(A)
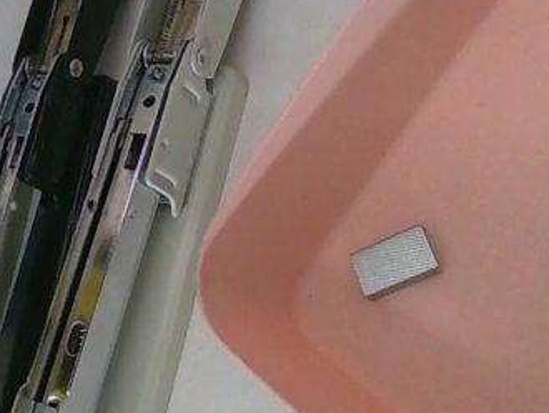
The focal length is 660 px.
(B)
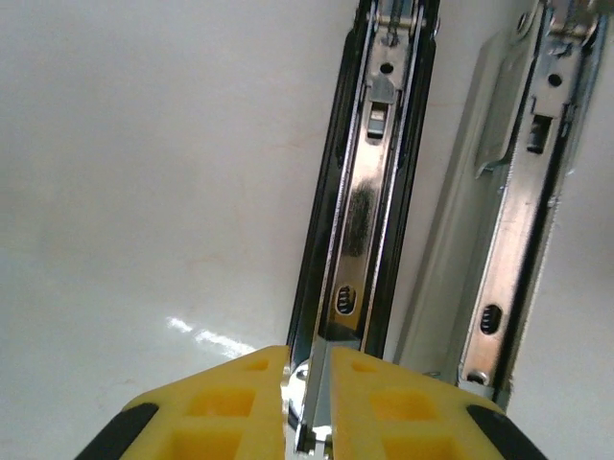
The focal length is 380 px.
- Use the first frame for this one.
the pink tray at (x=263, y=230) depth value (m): 0.159
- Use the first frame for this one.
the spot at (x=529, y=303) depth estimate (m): 0.158
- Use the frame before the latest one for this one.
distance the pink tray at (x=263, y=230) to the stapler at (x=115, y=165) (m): 0.055
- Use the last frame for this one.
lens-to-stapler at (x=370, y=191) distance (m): 0.112
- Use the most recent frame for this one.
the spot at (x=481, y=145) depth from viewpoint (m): 0.125
